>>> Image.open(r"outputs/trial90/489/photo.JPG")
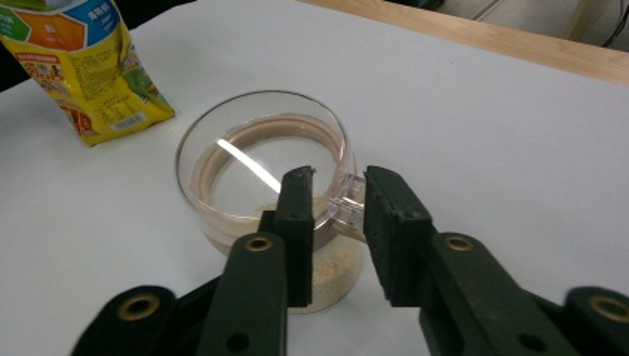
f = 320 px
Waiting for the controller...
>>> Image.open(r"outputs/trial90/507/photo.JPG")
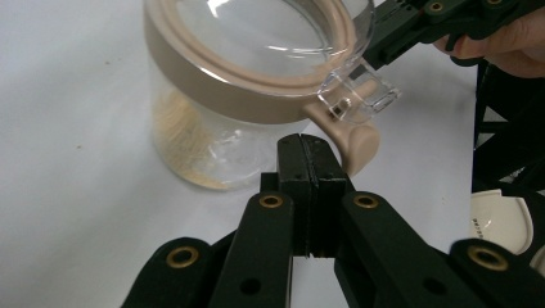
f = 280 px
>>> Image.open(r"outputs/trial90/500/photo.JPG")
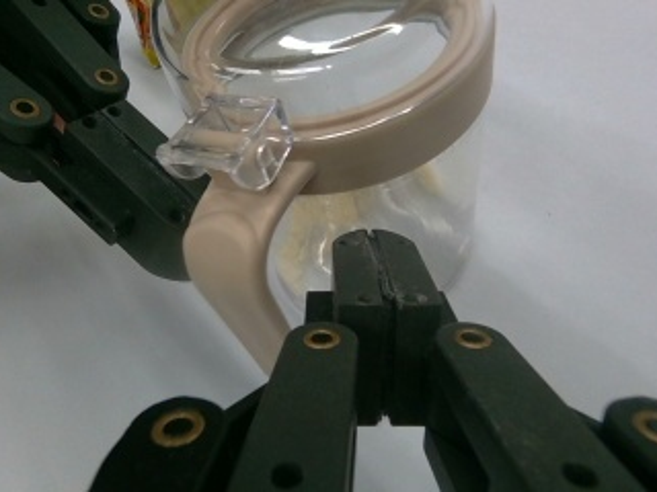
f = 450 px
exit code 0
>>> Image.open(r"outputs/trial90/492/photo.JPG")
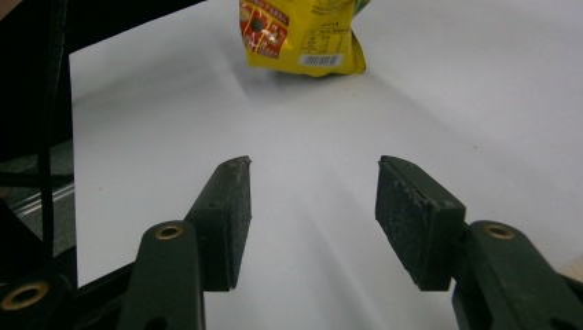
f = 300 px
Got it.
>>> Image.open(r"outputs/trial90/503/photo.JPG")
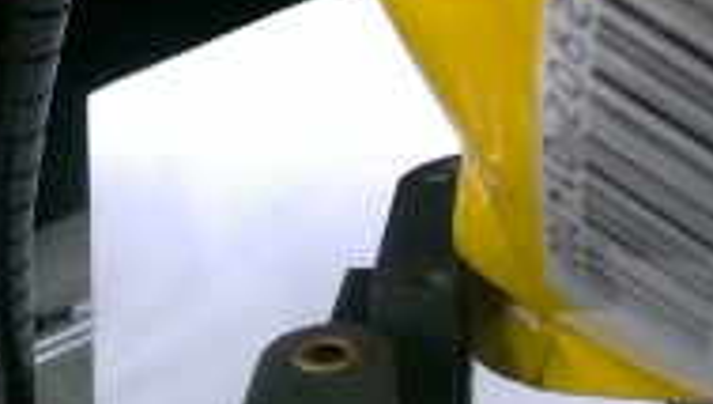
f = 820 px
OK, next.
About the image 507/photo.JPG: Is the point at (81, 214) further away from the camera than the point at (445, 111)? No
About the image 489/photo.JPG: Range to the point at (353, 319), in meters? 0.189
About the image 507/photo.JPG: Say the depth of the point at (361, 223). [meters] 0.063
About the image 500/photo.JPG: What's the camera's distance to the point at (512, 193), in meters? 0.181
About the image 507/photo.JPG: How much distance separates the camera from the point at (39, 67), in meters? 0.159
